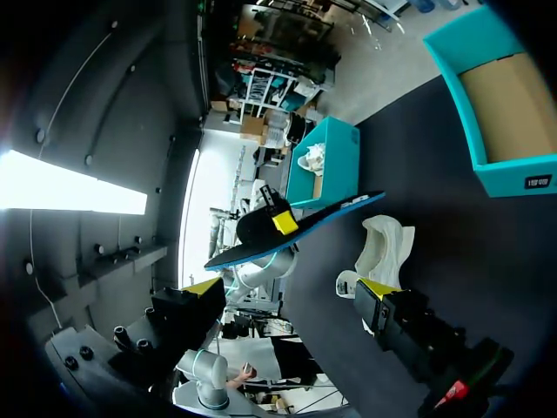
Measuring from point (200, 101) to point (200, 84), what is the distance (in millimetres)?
557

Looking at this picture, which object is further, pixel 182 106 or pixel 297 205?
pixel 182 106

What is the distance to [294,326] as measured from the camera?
885 mm

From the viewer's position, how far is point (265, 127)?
2.64 meters

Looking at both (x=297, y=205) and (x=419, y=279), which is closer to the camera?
(x=419, y=279)

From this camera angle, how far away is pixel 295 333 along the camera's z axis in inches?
74.04

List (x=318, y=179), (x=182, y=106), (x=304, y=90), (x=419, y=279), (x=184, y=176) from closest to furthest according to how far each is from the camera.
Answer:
(x=419, y=279) → (x=318, y=179) → (x=304, y=90) → (x=182, y=106) → (x=184, y=176)

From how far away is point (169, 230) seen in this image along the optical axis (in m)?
4.18

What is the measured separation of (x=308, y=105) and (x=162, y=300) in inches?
157.97

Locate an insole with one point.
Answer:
[318, 220]

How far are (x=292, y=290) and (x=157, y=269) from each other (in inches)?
196.41

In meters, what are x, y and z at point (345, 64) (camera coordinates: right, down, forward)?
(0.897, -2.469, 2.170)

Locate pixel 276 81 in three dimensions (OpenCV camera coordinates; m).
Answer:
(-0.270, -2.499, 2.772)

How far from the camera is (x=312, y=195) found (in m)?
0.92

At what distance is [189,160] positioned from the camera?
430.9 cm

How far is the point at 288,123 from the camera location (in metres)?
1.65

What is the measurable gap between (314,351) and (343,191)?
680 mm

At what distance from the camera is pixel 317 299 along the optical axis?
71.6 centimetres
